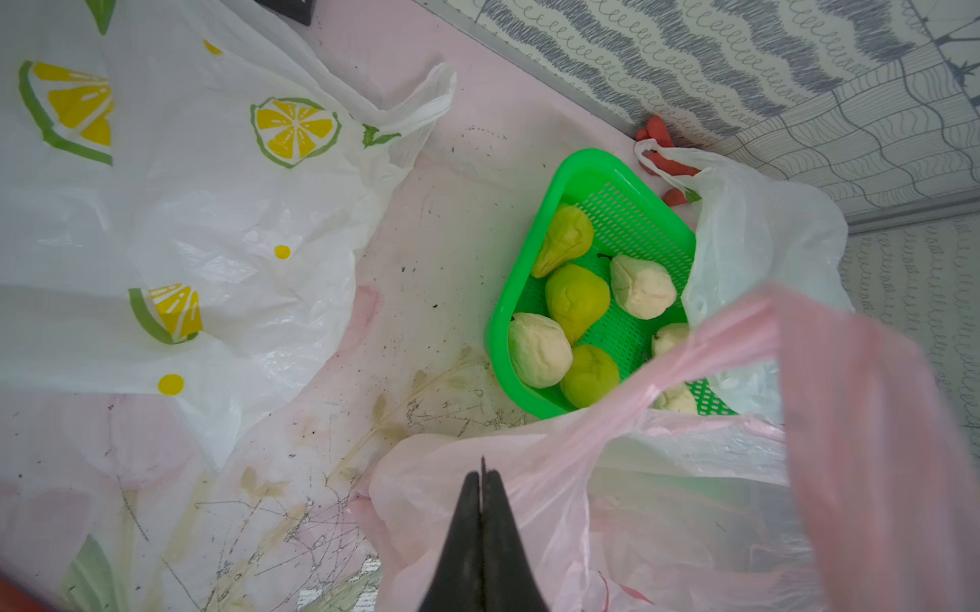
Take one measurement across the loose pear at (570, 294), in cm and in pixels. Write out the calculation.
True size ~ 7.0 cm
Opposite edges: (551, 275), (597, 322)
Size in pixels = sqrt((597 - 551)**2 + (322 - 275)**2) = 66 px
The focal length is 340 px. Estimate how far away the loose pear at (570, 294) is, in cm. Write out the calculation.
Depth = focal length * true size / size in pixels = 340 * 7.0 / 66 = 36.1 cm
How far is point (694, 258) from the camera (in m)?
0.426
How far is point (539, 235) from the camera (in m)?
0.319
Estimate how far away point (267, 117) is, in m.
0.250
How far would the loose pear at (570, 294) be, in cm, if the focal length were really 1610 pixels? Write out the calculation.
Depth = focal length * true size / size in pixels = 1610 * 7.0 / 66 = 170.8 cm
